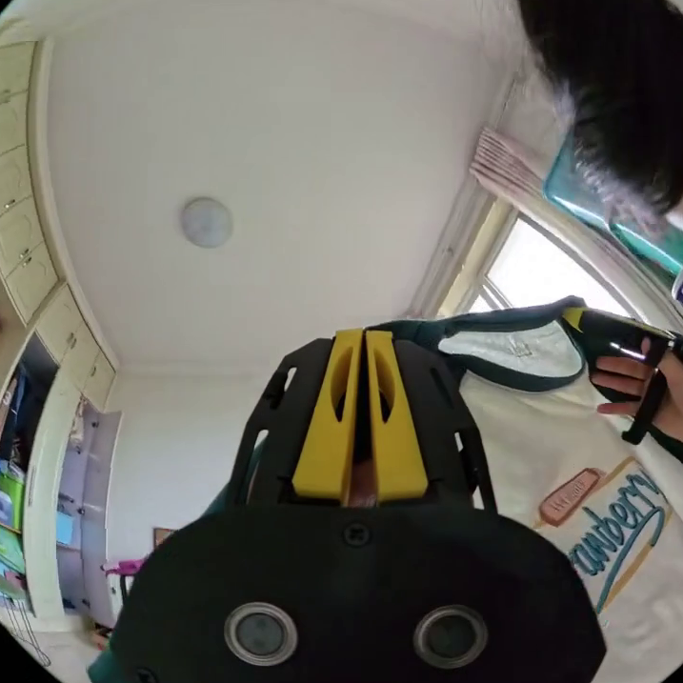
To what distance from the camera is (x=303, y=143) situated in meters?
1.74

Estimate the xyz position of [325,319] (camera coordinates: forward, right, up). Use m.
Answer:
(3.322, -0.203, 0.272)

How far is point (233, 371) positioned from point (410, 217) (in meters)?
2.98

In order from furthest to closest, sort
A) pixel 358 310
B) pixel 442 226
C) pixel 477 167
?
1. pixel 358 310
2. pixel 442 226
3. pixel 477 167

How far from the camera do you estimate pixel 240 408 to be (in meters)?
3.31

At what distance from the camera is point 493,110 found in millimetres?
1662

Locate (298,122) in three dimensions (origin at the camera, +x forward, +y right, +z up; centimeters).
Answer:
(160.5, -36.5, 164.8)

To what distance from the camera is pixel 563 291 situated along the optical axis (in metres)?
1.78

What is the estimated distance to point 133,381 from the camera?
120.71 inches

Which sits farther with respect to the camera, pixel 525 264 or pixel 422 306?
pixel 422 306

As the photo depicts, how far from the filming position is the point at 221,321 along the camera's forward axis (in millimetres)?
2947

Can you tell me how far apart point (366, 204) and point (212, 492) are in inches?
133.99

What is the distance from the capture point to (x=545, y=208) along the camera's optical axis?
1.46 m

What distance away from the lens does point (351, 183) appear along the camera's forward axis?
6.820ft

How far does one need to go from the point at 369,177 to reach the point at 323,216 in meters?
0.54

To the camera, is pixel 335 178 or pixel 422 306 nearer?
pixel 335 178

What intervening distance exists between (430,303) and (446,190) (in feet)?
4.70

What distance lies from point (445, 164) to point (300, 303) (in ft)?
6.98

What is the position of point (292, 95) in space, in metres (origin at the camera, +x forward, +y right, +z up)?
(1.436, -0.405, 1.782)

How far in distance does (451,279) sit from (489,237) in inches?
25.30

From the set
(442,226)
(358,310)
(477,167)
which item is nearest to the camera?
(477,167)

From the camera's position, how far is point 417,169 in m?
2.07

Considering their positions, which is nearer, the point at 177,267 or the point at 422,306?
the point at 177,267
